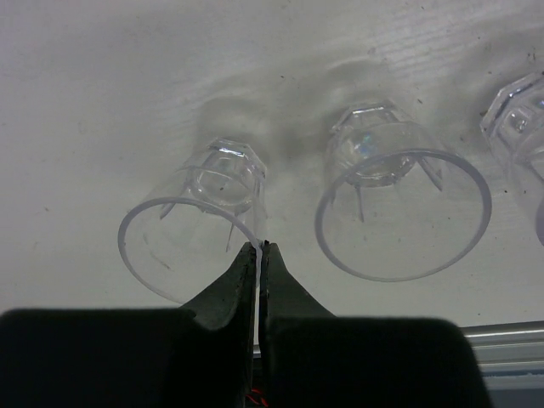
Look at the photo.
I'd like the distance from the camera to the spot at (355, 254). Measure in mm. Digits only.
Answer:
231
How far from the camera would you say the spot at (453, 307) is, in mm? Digits only.
Answer:
256
Find the depth of the spot at (26, 285). Measure in mm. Digits only.
Answer:
288
Tell me the distance from the viewpoint to the spot at (143, 151). Measure in mm. Digits only.
Answer:
196
If I'm looking through this camera, how far away is the spot at (286, 98), in mm? Digits only.
Answer:
170
Please report the distance between the lens and the spot at (512, 161). Measure in mm. Digits only.
Answer:
180
Does the spot at (105, 30) lie beyond 70 millimetres of the camera? Yes or no?
Answer:
yes
Measure the spot at (105, 30) to the spot at (286, 98), straight line. Measure in mm. Digits only.
Answer:
92
